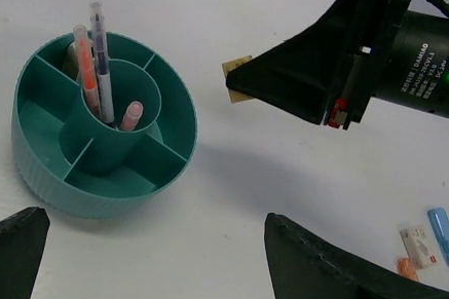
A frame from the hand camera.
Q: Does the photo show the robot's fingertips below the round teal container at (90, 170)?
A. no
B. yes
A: B
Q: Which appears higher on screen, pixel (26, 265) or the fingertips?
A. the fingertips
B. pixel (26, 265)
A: A
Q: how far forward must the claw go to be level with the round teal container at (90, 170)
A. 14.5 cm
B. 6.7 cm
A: A
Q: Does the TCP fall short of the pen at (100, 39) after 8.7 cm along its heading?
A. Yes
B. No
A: A
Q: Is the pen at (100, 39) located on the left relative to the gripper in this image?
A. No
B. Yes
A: B
